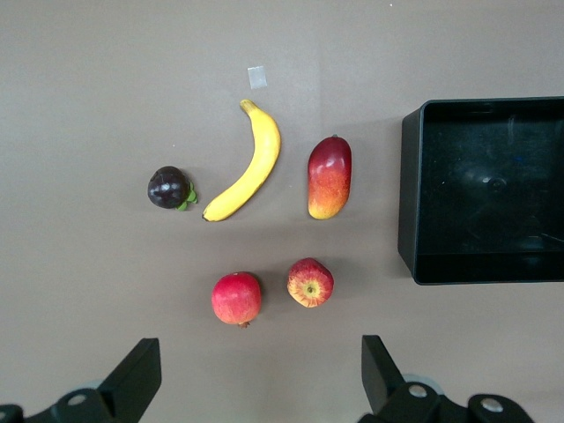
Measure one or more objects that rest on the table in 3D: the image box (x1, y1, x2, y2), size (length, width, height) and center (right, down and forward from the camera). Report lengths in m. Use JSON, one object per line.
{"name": "yellow banana", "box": [203, 100, 281, 221], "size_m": [0.182, 0.075, 0.034], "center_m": [-0.053, -0.065, 0.513]}
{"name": "red apple", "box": [287, 257, 334, 308], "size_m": [0.066, 0.063, 0.064], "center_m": [0.041, 0.100, 0.528]}

